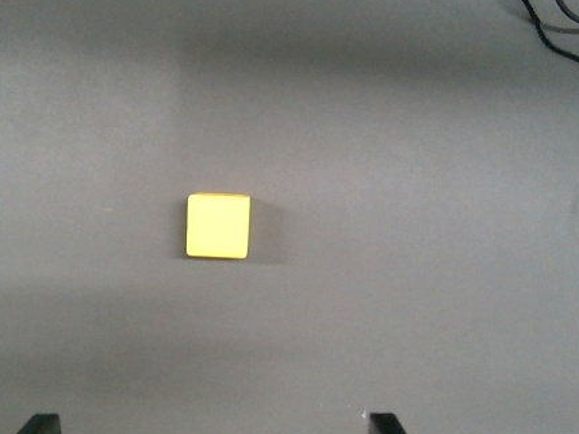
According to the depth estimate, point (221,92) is 47 cm from the camera.
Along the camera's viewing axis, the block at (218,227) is 43 cm out.
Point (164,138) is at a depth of 47 cm.
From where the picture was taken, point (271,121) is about 47 cm away.
